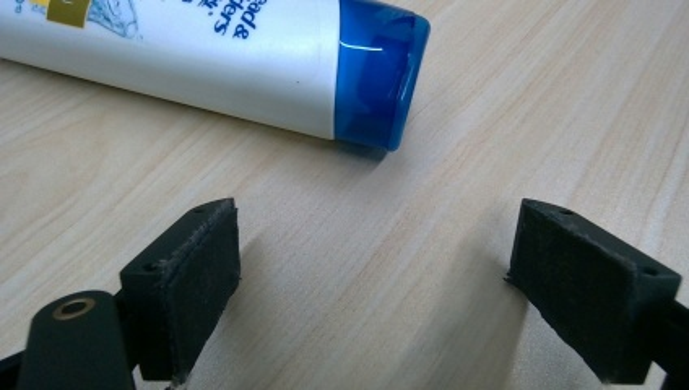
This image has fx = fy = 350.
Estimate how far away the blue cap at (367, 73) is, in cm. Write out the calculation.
Real size ≈ 2.2 cm
Endpoints: (339, 67), (415, 83)
Size in pixels = √((415 - 339)² + (83 - 67)²) = 78 px
Depth = focal length · real size / size in pixels = 350 · 2.2 / 78 = 9.9 cm
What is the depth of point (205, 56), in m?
0.103
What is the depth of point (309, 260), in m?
0.105
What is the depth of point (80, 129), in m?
0.126
